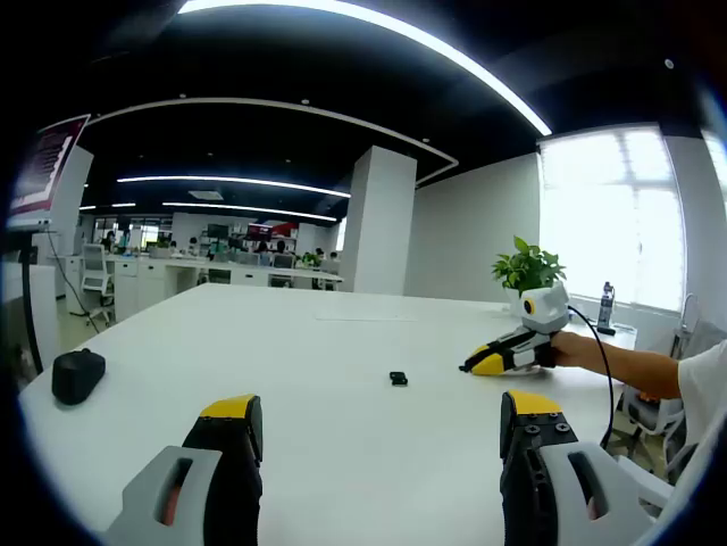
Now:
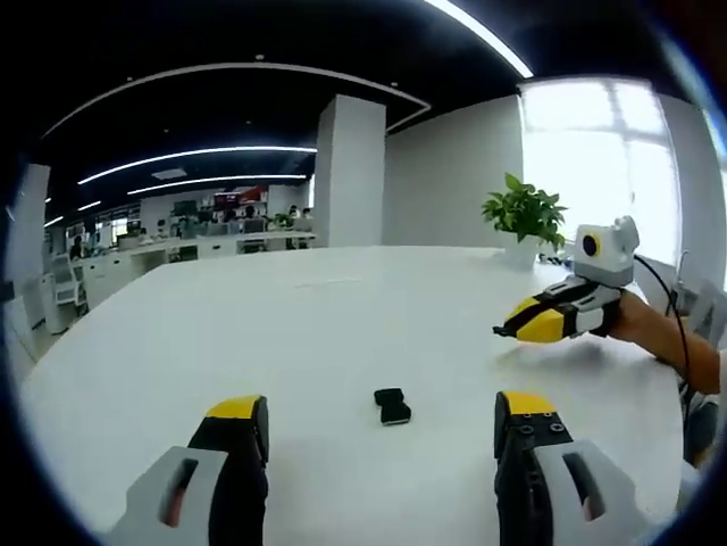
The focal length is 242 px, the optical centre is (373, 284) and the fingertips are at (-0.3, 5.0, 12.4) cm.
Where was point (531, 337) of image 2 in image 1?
[482, 371]
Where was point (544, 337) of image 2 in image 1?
[493, 371]
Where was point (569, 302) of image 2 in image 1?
[511, 347]
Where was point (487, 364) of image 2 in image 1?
[466, 388]
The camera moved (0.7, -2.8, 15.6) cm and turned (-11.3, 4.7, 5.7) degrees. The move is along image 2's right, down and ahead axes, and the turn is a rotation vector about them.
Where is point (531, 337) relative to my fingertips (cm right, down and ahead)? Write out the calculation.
Match in image 1: (482, 371)
Lens distortion: too large to triangulate
Depth ~ 17.7 cm
Right of the camera ~ 13.9 cm
Down from the camera ~ 4.6 cm
From the fingertips = (right, down, depth) - fingertips = (13.9, 4.6, 17.7) - (-0.3, 5.0, 12.4) = (14.2, -0.4, 5.3) cm
Would closing now pinch that exact spot? no
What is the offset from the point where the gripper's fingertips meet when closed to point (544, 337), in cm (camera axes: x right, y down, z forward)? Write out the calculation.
Match in image 1: (493, 371)
Lens distortion: too large to triangulate
Depth ~ 16.7 cm
Right of the camera ~ 14.8 cm
Down from the camera ~ 4.5 cm
From the fingertips = (right, down, depth) - fingertips = (14.8, 4.5, 16.7) - (-0.3, 5.0, 12.4) = (15.1, -0.5, 4.3) cm
Would closing now pinch that exact spot? no
